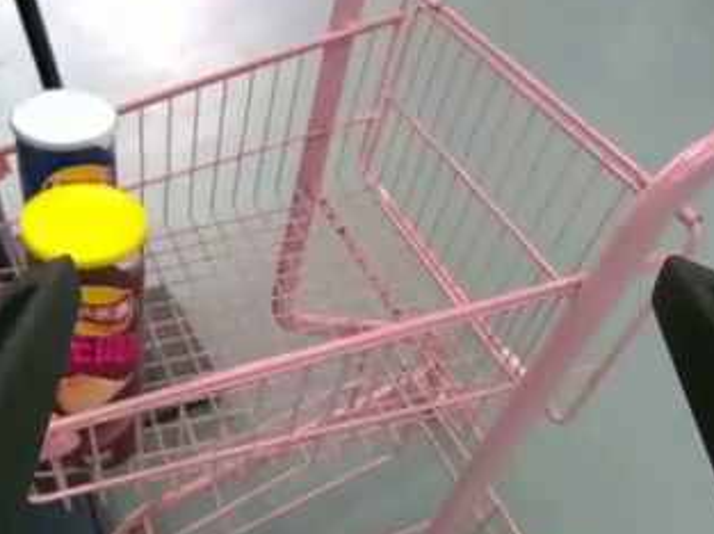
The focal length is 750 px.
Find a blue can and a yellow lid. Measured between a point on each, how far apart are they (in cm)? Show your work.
Blue can: pixel (62, 122), depth ≈ 49.9 cm
Yellow lid: pixel (83, 220), depth ≈ 41.6 cm
Gap across the image ≈ 8.5 cm
Depth gap = 49.9 − 41.6 = 8.3 cm
Distance = √(gap across the image² + depth gap²) = √(8.5² + 8.3²) = 11.9 cm
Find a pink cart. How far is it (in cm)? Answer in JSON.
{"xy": [286, 510], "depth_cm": 110.3}
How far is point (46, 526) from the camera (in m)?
1.03
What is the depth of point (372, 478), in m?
1.17
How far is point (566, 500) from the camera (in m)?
1.20
